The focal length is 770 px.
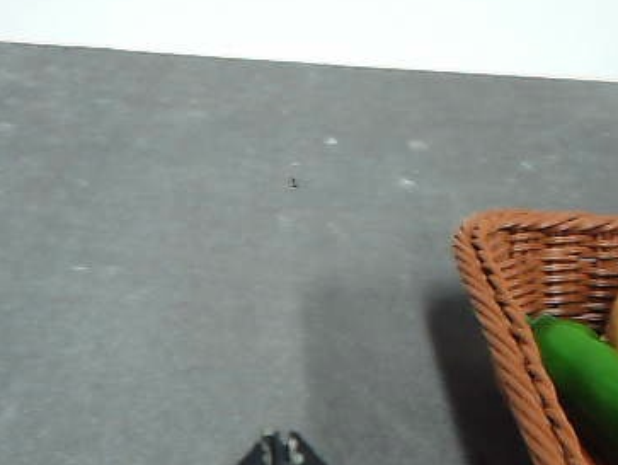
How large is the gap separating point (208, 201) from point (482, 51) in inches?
15.76

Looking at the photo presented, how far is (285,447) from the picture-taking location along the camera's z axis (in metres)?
0.122

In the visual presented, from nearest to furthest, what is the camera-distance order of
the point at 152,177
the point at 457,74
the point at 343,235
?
the point at 343,235, the point at 152,177, the point at 457,74

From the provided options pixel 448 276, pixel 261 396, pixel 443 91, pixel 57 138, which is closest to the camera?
pixel 261 396

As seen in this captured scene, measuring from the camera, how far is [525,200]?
1.752 feet

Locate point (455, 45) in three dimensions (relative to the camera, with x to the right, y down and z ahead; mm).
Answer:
(141, -180, 775)

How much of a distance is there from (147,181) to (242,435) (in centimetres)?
24.8

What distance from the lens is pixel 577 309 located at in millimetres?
370

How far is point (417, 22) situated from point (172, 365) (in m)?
0.519

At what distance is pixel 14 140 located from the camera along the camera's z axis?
1.801ft

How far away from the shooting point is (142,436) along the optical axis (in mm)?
300

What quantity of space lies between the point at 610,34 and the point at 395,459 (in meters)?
0.610

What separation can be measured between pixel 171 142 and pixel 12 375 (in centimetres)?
28.1

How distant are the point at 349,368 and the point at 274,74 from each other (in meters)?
0.447

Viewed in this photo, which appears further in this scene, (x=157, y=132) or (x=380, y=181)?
(x=157, y=132)

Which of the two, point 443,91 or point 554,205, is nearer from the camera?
point 554,205

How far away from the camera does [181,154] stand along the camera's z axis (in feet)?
1.822

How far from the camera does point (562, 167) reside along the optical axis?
59.0 cm

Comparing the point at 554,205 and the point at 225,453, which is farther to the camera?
the point at 554,205

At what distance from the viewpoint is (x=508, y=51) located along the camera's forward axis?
2.563ft

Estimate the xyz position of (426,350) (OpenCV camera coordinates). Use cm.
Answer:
(5.7, 5.7, 37.1)

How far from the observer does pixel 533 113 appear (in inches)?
27.56

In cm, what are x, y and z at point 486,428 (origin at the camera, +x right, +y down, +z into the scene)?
(7.5, 8.3, 32.3)
